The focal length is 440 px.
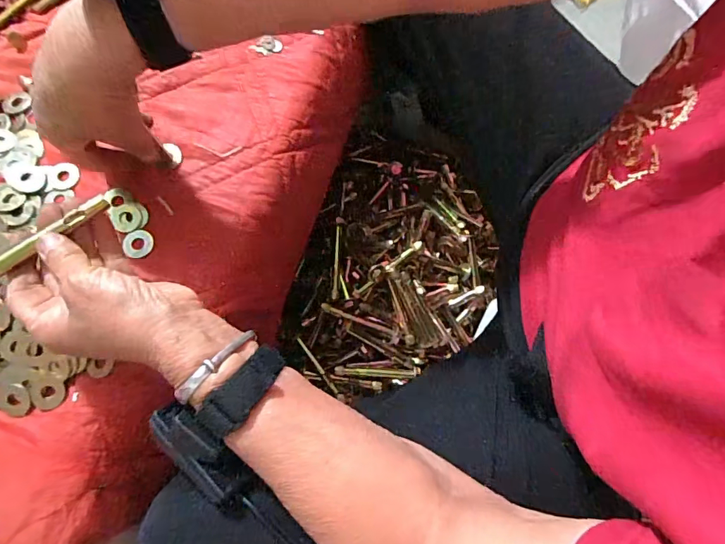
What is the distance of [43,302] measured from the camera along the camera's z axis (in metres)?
0.275

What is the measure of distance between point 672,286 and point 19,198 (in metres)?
0.466

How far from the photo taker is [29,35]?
0.414 m

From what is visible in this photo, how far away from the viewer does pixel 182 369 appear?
0.255 metres

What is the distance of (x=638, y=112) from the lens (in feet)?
0.771

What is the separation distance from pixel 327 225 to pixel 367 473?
0.378 m

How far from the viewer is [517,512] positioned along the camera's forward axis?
25.0 cm

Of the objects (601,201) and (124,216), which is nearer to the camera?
(601,201)

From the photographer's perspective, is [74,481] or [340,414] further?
[74,481]

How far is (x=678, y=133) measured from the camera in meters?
0.205

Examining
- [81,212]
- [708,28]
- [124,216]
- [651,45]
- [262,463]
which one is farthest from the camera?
[651,45]

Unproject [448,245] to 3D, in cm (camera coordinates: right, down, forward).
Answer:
(11.9, -3.6, 60.1)

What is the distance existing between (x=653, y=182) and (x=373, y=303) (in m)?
0.386

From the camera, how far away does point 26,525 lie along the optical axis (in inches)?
12.22

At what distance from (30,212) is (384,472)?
0.351 meters

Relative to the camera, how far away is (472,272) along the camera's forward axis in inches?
23.45

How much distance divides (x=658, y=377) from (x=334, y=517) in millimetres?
179

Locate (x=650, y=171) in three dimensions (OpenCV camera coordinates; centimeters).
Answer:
(14.8, -5.2, 22.4)

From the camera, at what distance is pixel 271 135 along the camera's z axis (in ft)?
1.282

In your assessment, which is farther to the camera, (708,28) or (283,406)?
(283,406)

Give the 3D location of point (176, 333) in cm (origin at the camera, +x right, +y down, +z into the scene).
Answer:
(-11.0, 3.6, 25.7)

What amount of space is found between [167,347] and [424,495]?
0.558 ft

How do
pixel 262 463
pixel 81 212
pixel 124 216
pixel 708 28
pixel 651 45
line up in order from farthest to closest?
pixel 651 45, pixel 124 216, pixel 81 212, pixel 262 463, pixel 708 28
